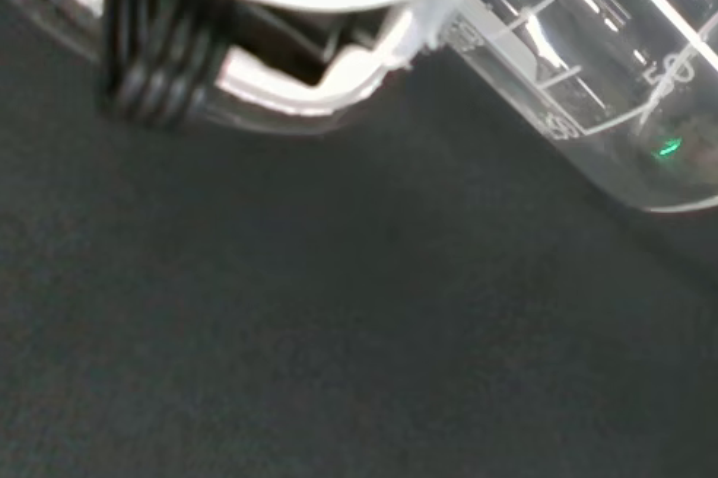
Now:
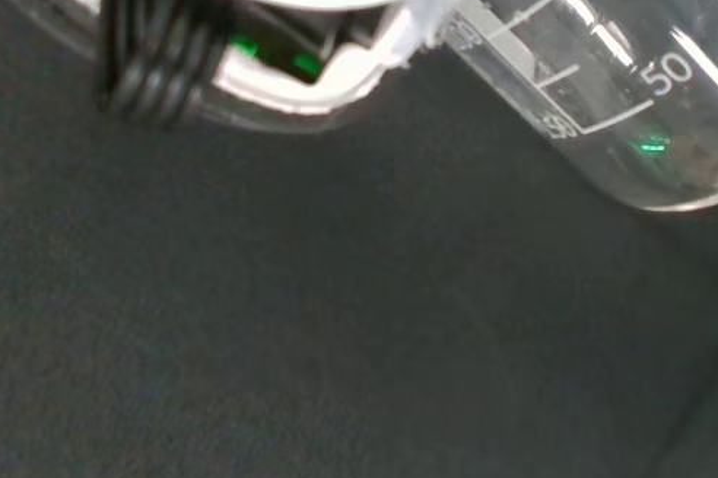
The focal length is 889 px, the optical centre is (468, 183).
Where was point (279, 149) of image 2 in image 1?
[325, 208]
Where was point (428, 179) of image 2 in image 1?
[475, 239]
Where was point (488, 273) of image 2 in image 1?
[538, 336]
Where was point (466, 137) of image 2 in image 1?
[513, 196]
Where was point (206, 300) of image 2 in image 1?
[251, 362]
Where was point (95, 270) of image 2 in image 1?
[141, 330]
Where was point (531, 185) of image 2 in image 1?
[581, 245]
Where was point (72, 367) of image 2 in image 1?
[115, 430]
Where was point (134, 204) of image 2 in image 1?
[182, 263]
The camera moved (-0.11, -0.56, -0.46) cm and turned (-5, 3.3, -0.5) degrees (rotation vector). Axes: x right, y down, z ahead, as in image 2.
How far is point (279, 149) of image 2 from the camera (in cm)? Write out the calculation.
Match in image 1: (325, 208)
Lens distortion: small
Without the rotation = (325, 208) rotated by (5, -3.3, 0.5) degrees = (272, 129)
Shift in y = 129 − 149 = -20 px
Pixels from centre = 129 − 183 = -54 px
Depth = (focal length × move down − pixels from centre × move ahead) ÷ shift = (889 × (-0.56) − (-54) × (-0.46)) ÷ (-20) = (-497.84 − 24.84) ÷ (-20) = -522.68 ÷ (-20) = 26.1 cm
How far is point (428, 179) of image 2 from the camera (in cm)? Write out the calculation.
Match in image 1: (475, 239)
Lens distortion: small
Without the rotation = (475, 239) rotated by (5, -3.3, 0.5) degrees = (424, 161)
Shift in y = 161 − 179 = -18 px
Pixels from centre = 161 − 183 = -22 px
Depth = (focal length × move down − pixels from centre × move ahead) ÷ shift = (889 × (-0.56) − (-22) × (-0.46)) ÷ (-18) = (-497.84 − 10.12) ÷ (-18) = -507.96 ÷ (-18) = 28.2 cm
